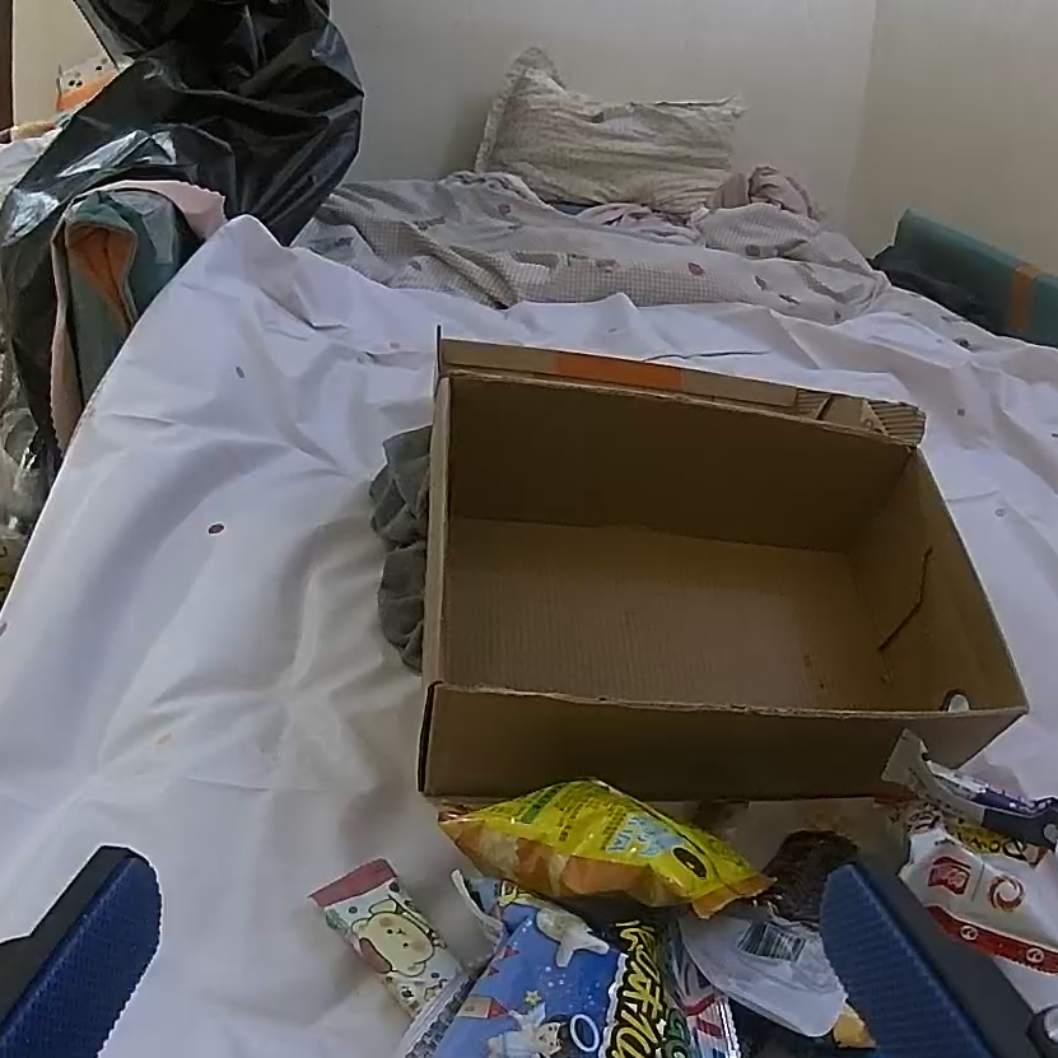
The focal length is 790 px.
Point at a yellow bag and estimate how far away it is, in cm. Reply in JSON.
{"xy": [600, 843], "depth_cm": 25.7}
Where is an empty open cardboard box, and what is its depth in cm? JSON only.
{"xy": [689, 595], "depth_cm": 44.7}
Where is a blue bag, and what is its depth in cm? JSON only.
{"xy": [562, 1015], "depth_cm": 21.1}
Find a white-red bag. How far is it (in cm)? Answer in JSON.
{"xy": [982, 888], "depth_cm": 25.9}
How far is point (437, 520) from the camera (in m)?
0.32
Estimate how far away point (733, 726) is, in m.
0.30
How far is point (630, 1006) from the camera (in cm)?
21.7
